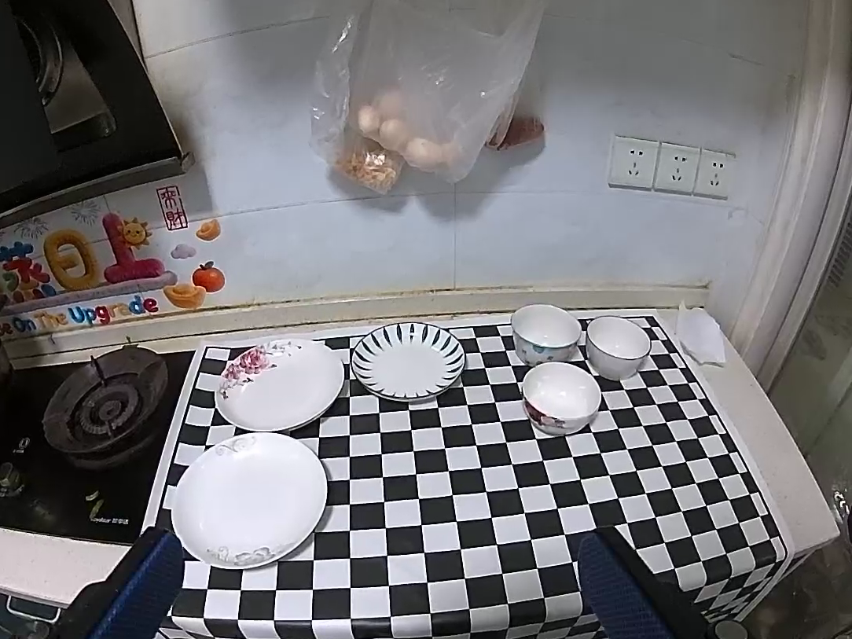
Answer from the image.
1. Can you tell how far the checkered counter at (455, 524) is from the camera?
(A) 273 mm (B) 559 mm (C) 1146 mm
(B) 559 mm
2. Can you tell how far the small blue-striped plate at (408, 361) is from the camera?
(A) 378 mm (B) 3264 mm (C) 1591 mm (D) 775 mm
(D) 775 mm
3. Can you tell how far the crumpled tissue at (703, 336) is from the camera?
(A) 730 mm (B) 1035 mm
(A) 730 mm
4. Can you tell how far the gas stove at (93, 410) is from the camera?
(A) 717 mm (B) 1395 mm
(A) 717 mm
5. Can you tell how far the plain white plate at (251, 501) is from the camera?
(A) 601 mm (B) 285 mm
(A) 601 mm
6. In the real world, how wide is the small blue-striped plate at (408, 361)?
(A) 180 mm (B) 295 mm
(A) 180 mm
